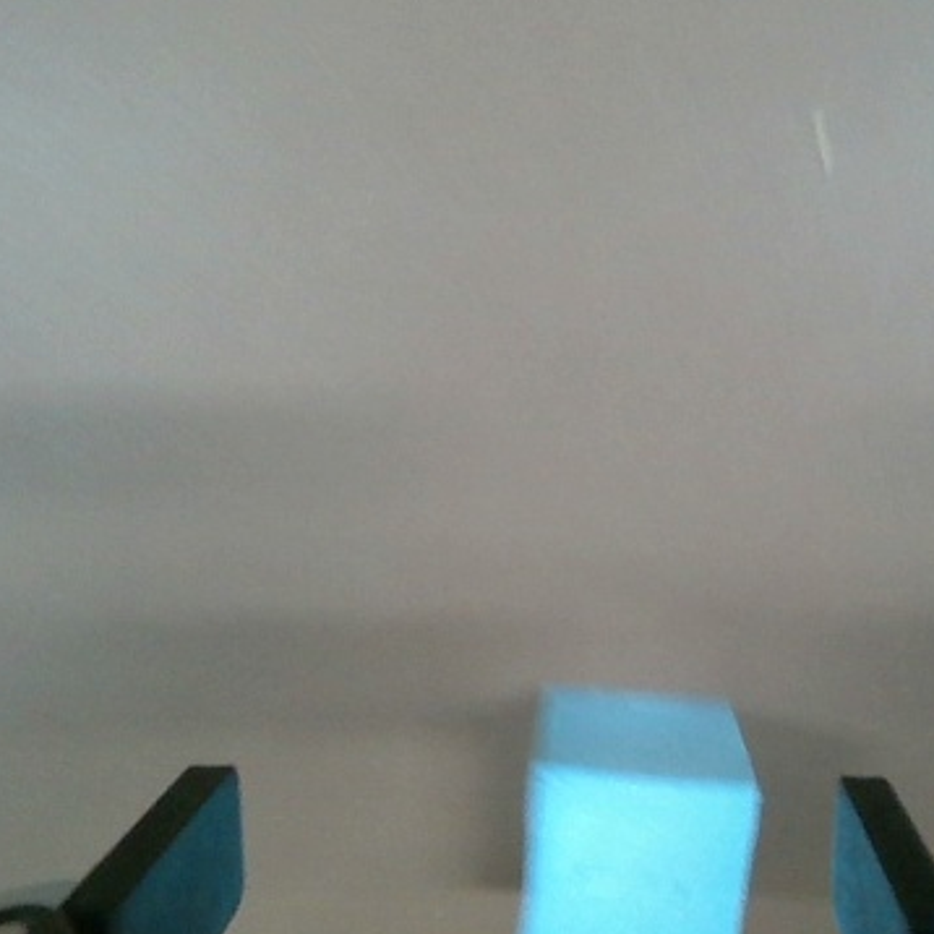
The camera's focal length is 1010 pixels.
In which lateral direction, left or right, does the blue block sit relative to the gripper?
My answer: right.
